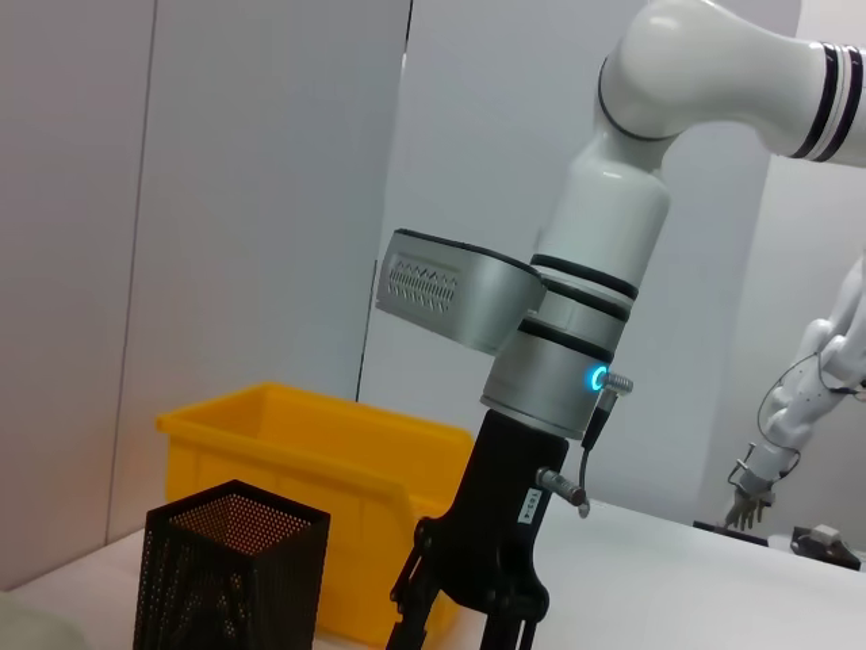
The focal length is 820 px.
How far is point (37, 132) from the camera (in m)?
0.493
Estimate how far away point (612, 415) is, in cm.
91.2
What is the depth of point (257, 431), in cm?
67.2
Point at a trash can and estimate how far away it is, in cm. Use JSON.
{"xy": [313, 434], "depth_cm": 66.5}
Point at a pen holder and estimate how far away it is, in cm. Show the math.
Position in the image: (232, 570)
Endpoints: (140, 560), (321, 578)
Size in the image = √((321 − 140)² + (578 − 560)²) = 182 px
True size ≈ 9.7 cm
Depth = focal length × true size / size in the image = 820 × 9.7 / 182 = 43.7 cm
